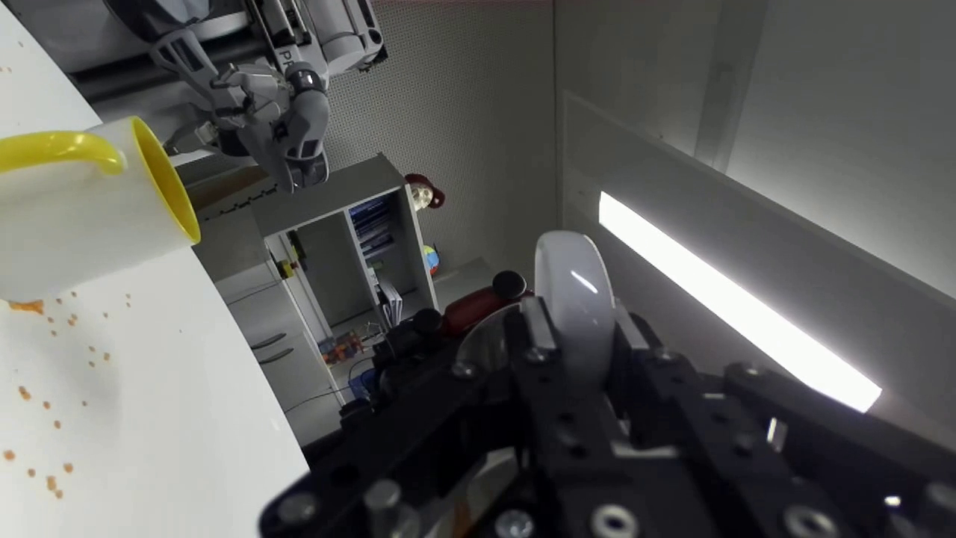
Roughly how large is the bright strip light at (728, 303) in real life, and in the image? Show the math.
Real span ≈ 140.9 cm
Edges: (599, 211), (871, 405)
Span in pixels = √((871 − 599)² + (405 − 211)²) = 334 px
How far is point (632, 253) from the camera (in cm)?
283.4
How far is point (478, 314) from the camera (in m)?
1.957
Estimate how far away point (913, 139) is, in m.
1.521
